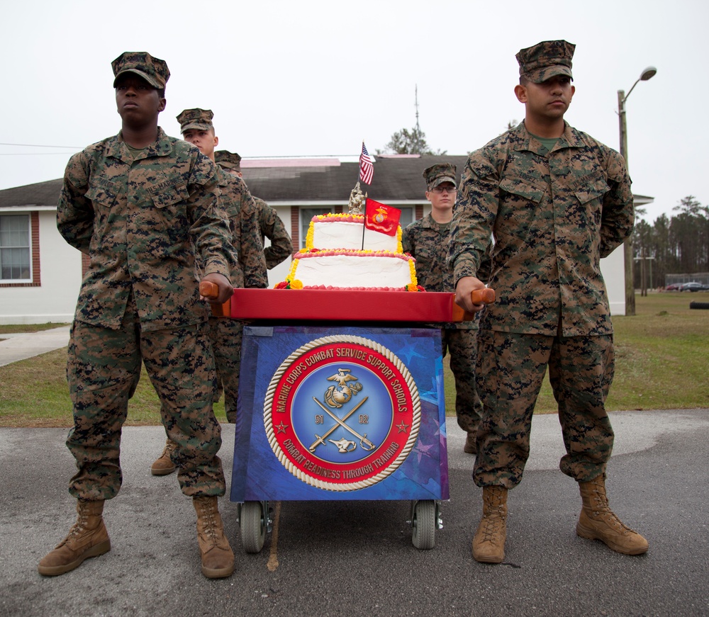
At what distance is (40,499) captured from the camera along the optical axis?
330cm

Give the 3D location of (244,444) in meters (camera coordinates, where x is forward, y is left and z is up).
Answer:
(2.61, 0.50, -0.61)

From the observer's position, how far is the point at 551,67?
104 inches

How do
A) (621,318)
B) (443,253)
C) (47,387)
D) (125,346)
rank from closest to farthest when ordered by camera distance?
(125,346)
(443,253)
(47,387)
(621,318)

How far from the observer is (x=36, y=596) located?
7.35ft

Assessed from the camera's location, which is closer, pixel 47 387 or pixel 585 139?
pixel 585 139

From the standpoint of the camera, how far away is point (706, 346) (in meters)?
9.01

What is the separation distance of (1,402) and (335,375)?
15.1 feet

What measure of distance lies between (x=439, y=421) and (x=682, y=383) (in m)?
5.83

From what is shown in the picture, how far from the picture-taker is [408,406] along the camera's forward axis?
8.70ft

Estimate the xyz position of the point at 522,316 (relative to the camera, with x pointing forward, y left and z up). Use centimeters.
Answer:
(270, -78, -4)

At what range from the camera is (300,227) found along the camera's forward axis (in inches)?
588

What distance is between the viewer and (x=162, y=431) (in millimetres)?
4992

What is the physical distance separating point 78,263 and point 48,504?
1267cm

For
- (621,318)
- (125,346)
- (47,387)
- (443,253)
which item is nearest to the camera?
(125,346)

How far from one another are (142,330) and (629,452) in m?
3.63

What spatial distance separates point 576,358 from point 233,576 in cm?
180

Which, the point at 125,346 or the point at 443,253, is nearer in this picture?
the point at 125,346

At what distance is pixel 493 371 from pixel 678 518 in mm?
1323

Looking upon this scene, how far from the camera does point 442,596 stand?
7.41 ft

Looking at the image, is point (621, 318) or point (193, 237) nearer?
point (193, 237)

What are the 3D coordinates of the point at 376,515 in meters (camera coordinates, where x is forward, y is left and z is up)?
(3.21, -0.12, -1.15)

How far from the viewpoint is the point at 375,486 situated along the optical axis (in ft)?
8.57
